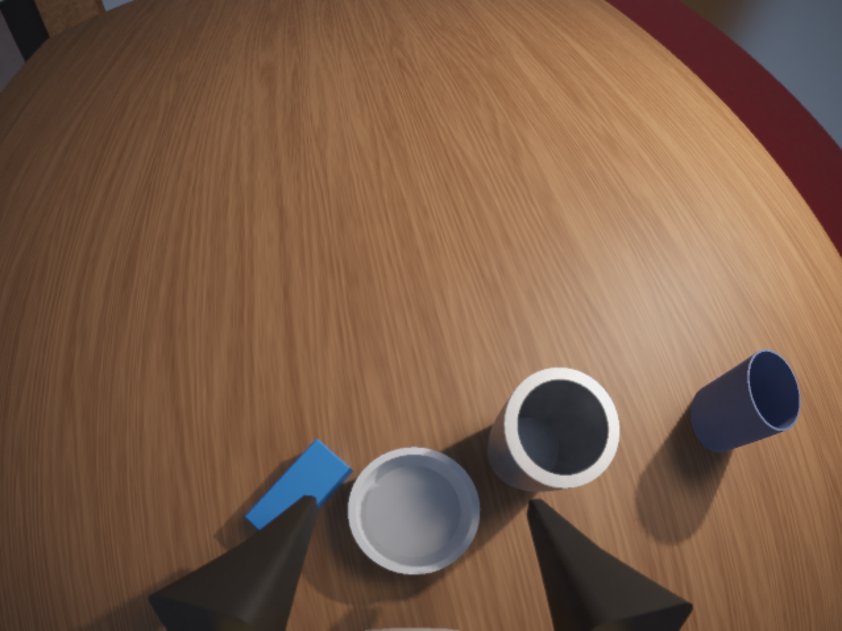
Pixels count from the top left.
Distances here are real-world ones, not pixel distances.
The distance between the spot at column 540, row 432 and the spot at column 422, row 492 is 6.4 cm.
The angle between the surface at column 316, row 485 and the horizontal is 0°.
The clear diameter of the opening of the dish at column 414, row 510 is 4.9 cm.
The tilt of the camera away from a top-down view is 28°.
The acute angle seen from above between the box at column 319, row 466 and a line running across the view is 51°.
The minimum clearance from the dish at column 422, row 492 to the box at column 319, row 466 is 0.6 cm.
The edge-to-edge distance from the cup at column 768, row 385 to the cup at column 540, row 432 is 8.3 cm.
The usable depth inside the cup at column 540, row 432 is 4.9 cm.
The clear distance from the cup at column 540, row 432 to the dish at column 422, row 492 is 1.2 cm.
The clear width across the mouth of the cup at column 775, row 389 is 4.3 cm.
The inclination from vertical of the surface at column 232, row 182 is 90°.
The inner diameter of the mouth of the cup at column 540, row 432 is 3.8 cm.
